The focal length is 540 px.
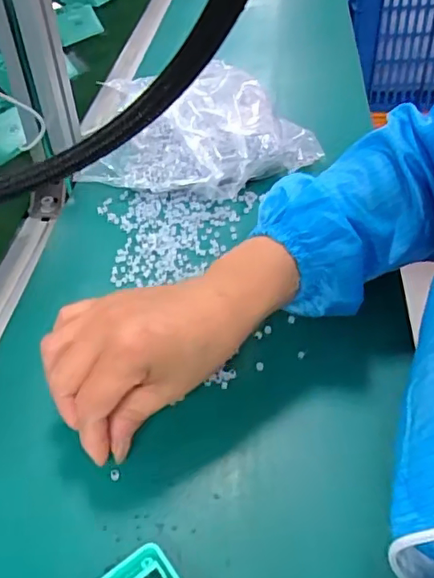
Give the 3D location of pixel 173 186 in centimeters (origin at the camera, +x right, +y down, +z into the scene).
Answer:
(-4.2, -10.0, 51.5)

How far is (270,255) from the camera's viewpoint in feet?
1.186

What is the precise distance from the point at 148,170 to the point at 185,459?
0.287m

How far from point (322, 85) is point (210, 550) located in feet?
4.326

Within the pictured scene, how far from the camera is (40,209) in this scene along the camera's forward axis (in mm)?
515

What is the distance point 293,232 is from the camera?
358 mm

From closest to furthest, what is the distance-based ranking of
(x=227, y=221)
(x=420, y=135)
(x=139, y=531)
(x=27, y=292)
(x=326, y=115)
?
(x=139, y=531), (x=420, y=135), (x=27, y=292), (x=227, y=221), (x=326, y=115)

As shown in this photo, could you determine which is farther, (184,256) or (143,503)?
(184,256)

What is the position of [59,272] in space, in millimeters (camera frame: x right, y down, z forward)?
(-129, -14, 441)

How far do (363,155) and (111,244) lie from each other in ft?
0.730

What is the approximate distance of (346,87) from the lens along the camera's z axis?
1442mm

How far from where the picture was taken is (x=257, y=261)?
36.2 cm

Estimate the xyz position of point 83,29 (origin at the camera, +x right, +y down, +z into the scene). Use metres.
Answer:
(-0.205, -0.399, 0.768)

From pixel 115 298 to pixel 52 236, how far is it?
150 mm

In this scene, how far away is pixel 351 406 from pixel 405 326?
0.235 feet

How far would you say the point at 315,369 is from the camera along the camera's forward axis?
0.400 meters

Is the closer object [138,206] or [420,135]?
[420,135]

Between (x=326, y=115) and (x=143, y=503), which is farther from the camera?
(x=326, y=115)

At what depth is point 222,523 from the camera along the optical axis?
13.19 inches

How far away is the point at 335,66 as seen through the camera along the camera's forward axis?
1.372m

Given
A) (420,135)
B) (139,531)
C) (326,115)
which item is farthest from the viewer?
(326,115)

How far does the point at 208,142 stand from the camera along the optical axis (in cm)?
50.9

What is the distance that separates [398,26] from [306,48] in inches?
10.60
